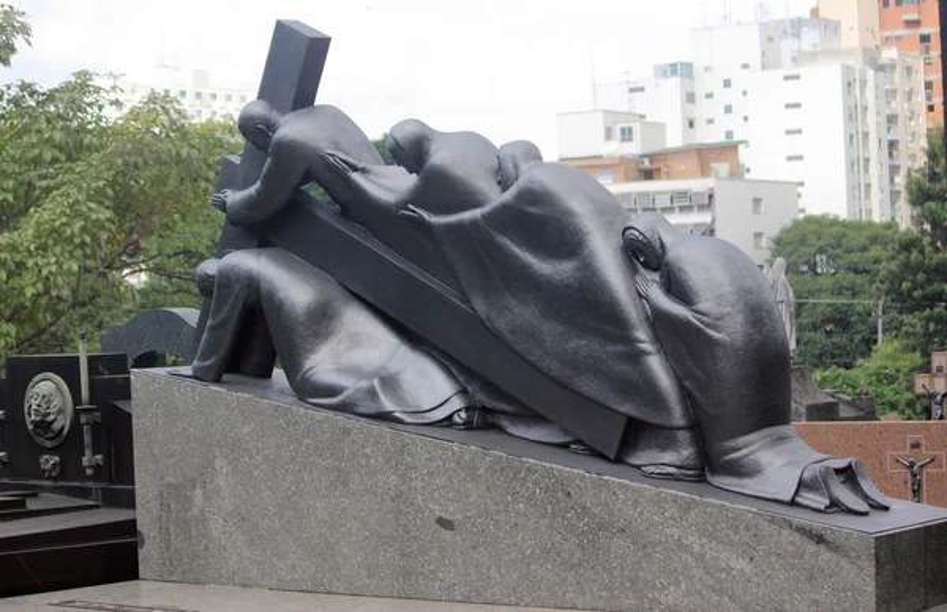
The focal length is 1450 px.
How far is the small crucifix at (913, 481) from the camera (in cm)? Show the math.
Opposite edges: (914, 457), (914, 502)
Physical size ≈ 32.0 cm
Apparent size = 502 − 457 = 45 px
Distance from the camera = focal length × physical size ÷ apparent size = 1450 × 32.0 ÷ 45 = 1031.1 cm
